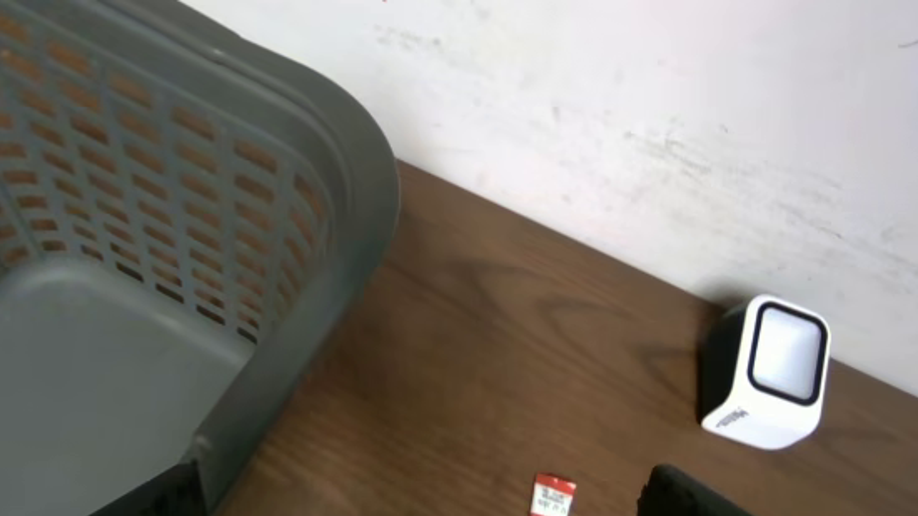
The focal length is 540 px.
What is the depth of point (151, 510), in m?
0.076
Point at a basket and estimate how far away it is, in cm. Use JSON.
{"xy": [141, 181], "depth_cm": 32.6}
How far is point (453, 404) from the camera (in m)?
0.475
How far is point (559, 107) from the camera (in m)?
0.487
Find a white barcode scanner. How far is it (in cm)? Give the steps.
Pixel: (763, 353)
Edge pixels: (753, 445), (772, 298)
Apparent size = √((772 - 753)² + (445 - 298)²) = 148 px
True size ≈ 14.0 cm
Distance = focal length · true size / apparent size = 540 · 14.0 / 148 = 51.1 cm
